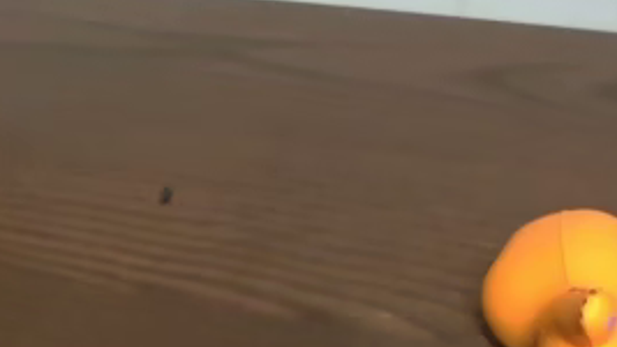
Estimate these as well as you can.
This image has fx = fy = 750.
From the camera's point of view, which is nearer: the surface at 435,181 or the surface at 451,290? the surface at 451,290
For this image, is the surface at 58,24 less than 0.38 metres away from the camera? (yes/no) no
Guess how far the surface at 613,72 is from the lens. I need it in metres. 0.521 metres
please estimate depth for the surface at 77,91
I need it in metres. 0.512 metres
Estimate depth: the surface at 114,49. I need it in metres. 0.566 metres
